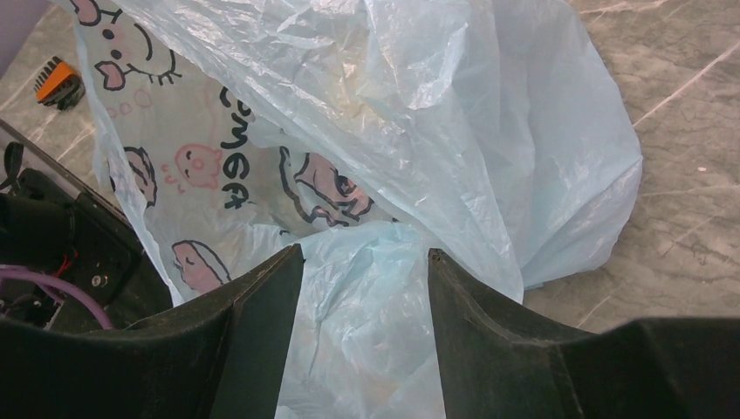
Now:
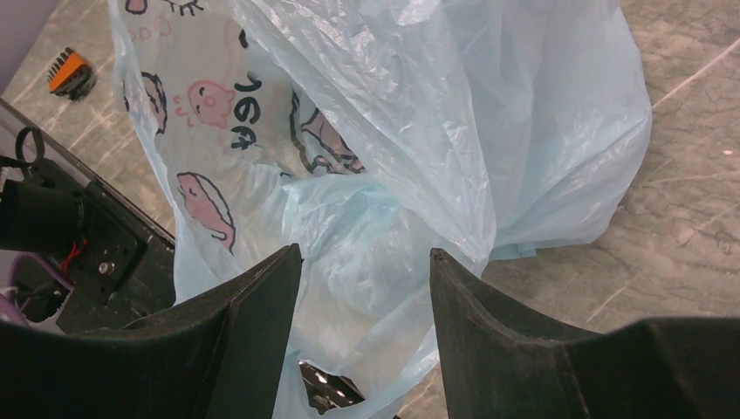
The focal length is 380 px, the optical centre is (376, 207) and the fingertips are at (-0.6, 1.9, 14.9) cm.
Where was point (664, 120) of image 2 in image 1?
[644, 138]
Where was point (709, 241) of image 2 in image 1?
[686, 252]
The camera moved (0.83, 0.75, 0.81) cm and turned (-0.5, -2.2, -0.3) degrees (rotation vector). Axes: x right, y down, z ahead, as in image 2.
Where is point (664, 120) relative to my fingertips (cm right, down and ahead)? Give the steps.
In image 1: (644, 138)
Lens distortion: small, but the point shifts too little to triangulate reliably
Depth ≈ 24.2 cm
Right of the camera ≈ 18.6 cm
Down from the camera ≈ -5.7 cm
From the fingertips = (right, down, depth) - fingertips = (18.6, -5.7, 24.2) - (-0.6, 1.9, 14.9) = (19.2, -7.6, 9.3) cm
Would the fingertips close on that exact spot? no
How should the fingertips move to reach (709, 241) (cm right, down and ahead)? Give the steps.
In image 1: (686, 252)
Lens distortion: small
Without the rotation = (686, 252) rotated by (0.5, 2.2, 0.3) degrees = (711, 252)
Shift in y = 252 - 241 = 11 px
Pixels from centre = 252 - 207 = 45 px
Depth = (focal length * move down - pixels from centre * move ahead) / shift = (380 * 0.75 - 45 * 0.81) / 11 = (285 - 36.45) / 11 = 248.55 / 11 = 22.6 cm
Right of the camera ≈ 20.1 cm
Down from the camera ≈ 2.0 cm
From the fingertips = (right, down, depth) - fingertips = (20.1, 2.0, 22.6) - (-0.6, 1.9, 14.9) = (20.7, 0.1, 7.7) cm
Would the fingertips close on that exact spot? no
